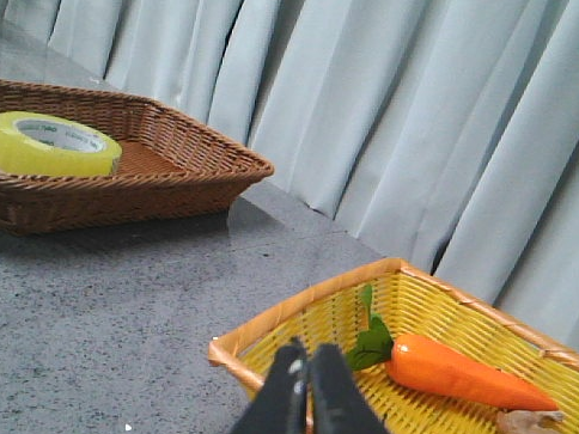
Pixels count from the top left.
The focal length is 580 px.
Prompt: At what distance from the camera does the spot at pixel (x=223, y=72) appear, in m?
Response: Roughly 0.882m.

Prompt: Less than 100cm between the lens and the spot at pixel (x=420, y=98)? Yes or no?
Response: Yes.

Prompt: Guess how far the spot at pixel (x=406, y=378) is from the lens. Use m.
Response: Roughly 0.443m.

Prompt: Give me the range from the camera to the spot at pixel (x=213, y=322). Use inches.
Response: Roughly 18.4in.

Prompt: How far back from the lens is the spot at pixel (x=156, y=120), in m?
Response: Roughly 0.769m.

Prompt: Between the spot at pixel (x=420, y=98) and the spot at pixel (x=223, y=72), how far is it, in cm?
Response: Roughly 33.2cm.

